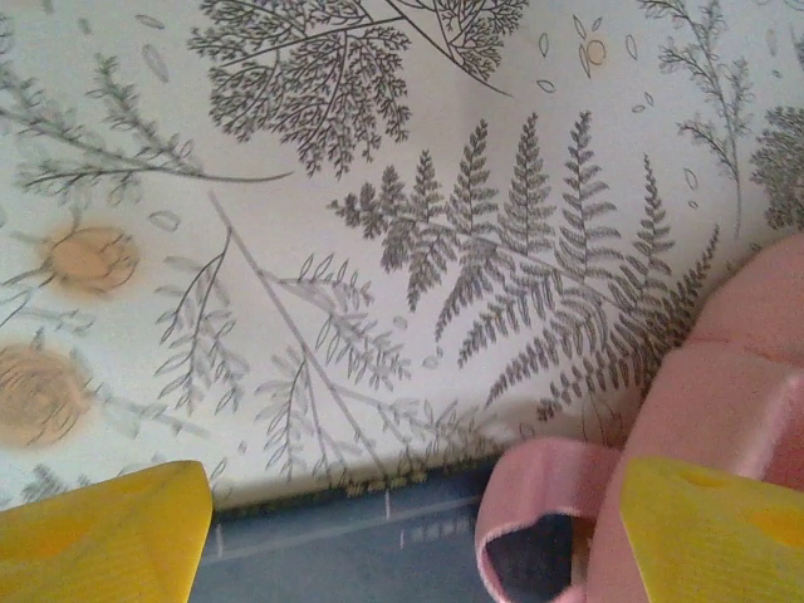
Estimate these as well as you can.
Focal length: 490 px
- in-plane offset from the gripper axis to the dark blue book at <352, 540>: Left 2 centimetres and down 6 centimetres.
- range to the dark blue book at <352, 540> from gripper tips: 7 centimetres.
